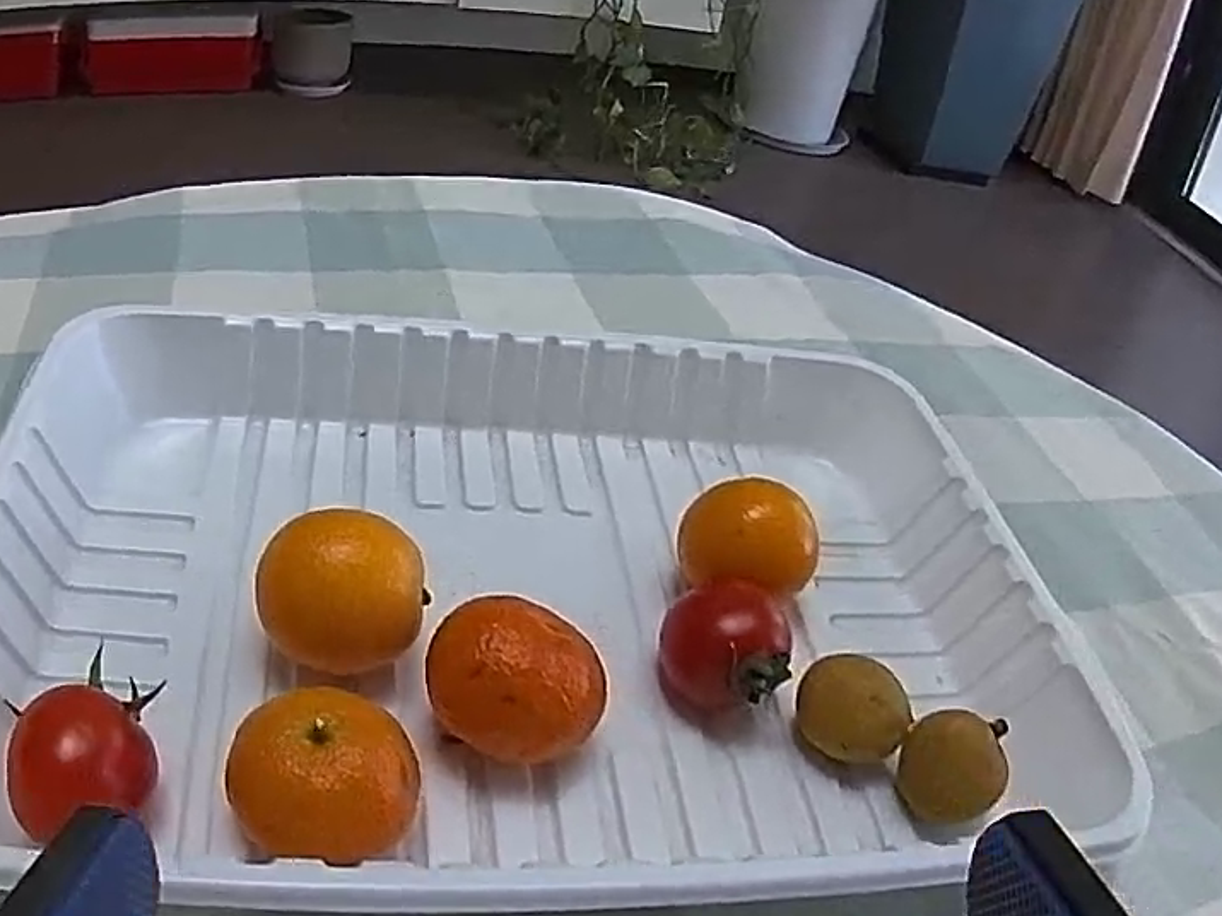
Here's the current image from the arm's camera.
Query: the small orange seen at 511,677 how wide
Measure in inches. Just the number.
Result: 1.6
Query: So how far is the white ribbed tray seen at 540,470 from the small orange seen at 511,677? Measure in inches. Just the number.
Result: 4.8
